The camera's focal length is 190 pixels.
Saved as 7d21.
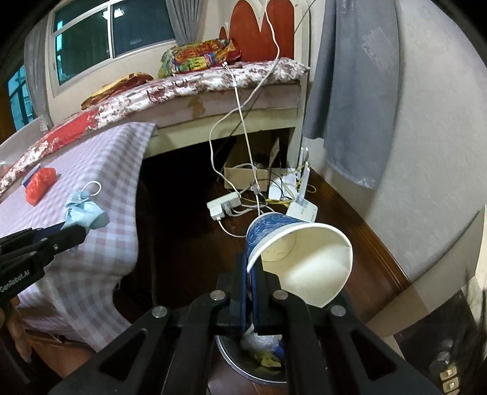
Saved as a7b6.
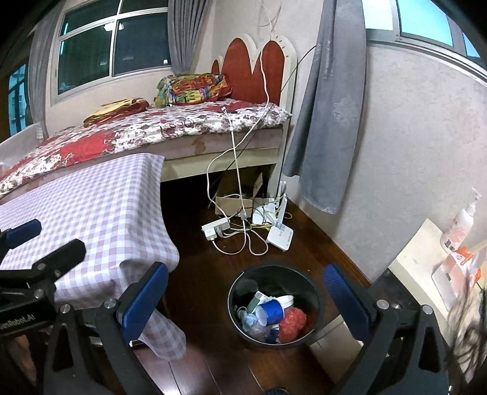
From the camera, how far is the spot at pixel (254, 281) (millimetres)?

528 mm

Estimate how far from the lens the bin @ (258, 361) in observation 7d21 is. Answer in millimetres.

334 mm

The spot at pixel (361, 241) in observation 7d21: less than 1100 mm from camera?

yes

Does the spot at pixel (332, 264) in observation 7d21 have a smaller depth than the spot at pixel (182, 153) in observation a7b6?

yes

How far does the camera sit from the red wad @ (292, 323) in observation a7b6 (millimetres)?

433 mm

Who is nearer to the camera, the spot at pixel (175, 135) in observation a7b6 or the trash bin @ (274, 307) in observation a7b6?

the trash bin @ (274, 307) in observation a7b6

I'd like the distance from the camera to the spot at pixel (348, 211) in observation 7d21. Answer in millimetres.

674 mm

